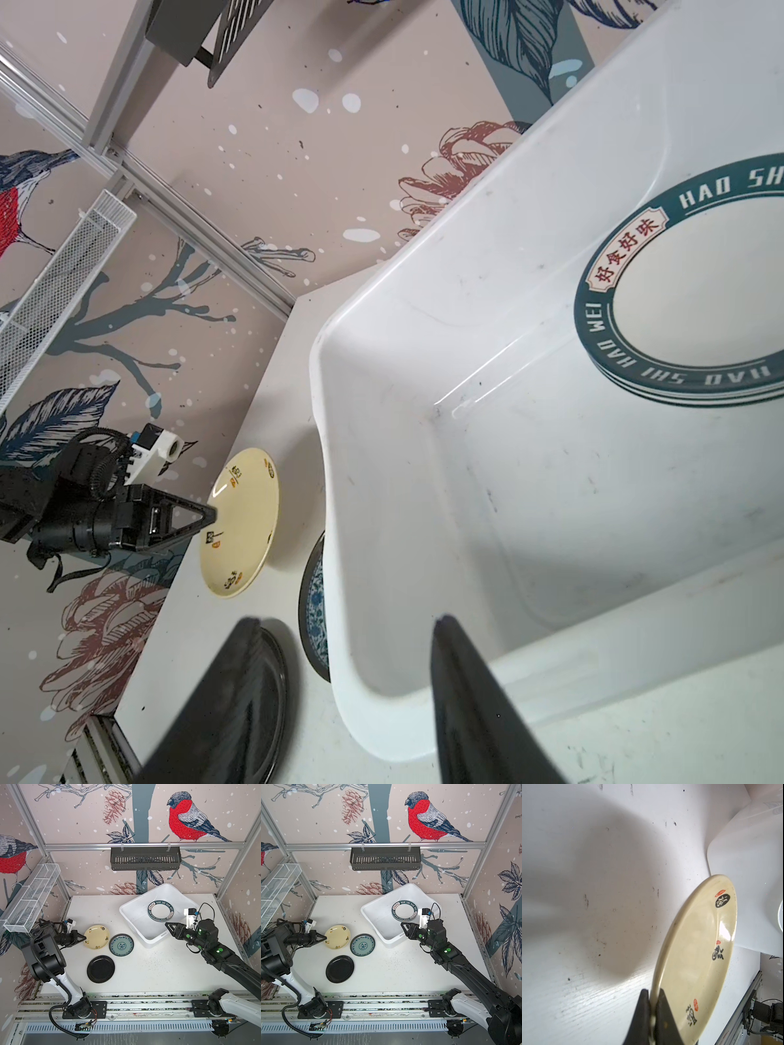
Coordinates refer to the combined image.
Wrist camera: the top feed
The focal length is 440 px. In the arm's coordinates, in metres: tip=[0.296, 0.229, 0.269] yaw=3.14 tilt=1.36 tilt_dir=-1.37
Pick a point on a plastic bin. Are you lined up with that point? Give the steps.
Plastic bin: pixel (568, 530)
Spot straight below the gripper: (562, 726)
Offset right in the image ≈ -0.006 m
Offset up in the image ≈ 0.128 m
Image right, in the arm's axes = (cos(yaw), sin(yaw)) = (cos(3.14), sin(3.14)) = (-1.000, 0.002)
Image up, in the arm's axes = (-sin(yaw), cos(yaw)) = (-0.002, -1.000)
Move = offset right × image right + offset up × image up = -0.006 × (-1.000, 0.002) + 0.128 × (-0.002, -1.000) = (0.006, -0.128) m
New position = tip + move = (0.296, 0.229) + (0.006, -0.128) = (0.302, 0.101) m
Distance to move = √(0.006² + (-0.128)²) = 0.128 m
Lined up (within 0.02 m)? 0.128 ≥ 0.02, so no
